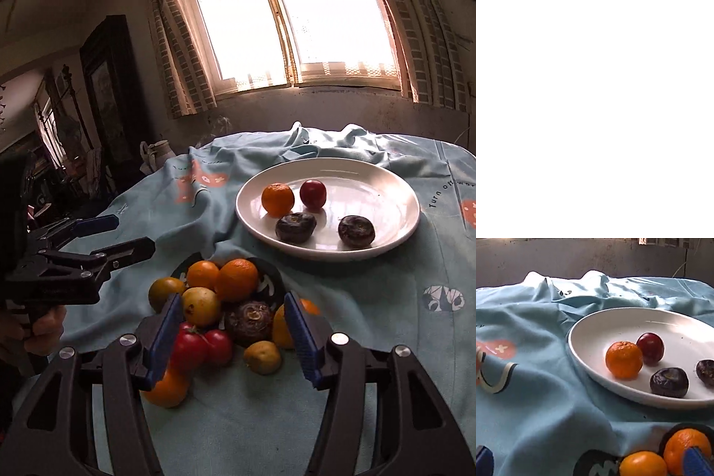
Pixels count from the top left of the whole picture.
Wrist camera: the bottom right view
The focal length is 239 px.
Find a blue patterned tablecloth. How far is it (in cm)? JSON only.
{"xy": [510, 427], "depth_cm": 22.6}
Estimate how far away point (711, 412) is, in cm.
24.9
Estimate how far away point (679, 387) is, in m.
0.241
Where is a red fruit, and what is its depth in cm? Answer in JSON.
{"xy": [651, 348], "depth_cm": 30.0}
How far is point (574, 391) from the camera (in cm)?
22.4
